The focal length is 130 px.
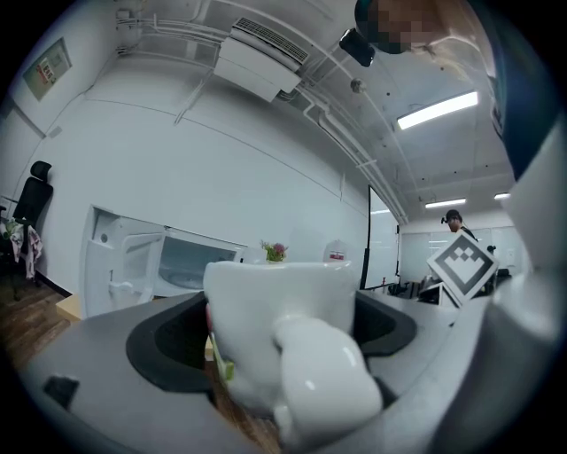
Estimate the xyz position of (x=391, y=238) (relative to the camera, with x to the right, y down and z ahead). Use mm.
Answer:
(1327, 146, 1383)

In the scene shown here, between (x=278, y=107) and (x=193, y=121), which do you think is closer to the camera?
(x=193, y=121)

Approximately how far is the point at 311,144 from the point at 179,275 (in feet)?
8.191

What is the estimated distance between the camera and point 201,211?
115.1 cm

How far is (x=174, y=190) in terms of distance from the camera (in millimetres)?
1021

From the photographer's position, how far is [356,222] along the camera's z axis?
2.613m

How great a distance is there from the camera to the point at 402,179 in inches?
126.47

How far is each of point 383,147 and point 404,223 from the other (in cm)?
305.9

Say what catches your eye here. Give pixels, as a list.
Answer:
- cup (287, 327)

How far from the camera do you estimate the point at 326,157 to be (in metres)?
2.268

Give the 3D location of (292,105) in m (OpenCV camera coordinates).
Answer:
(0.159, -2.039, 1.771)

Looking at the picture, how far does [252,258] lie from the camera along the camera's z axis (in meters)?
0.574

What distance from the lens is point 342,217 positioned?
2.332 m

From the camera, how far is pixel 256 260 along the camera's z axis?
22.84 inches

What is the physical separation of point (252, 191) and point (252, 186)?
0.065 m

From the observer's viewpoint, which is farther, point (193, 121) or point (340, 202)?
point (340, 202)

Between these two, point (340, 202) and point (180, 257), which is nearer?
point (180, 257)

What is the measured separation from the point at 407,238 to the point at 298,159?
15.939 feet
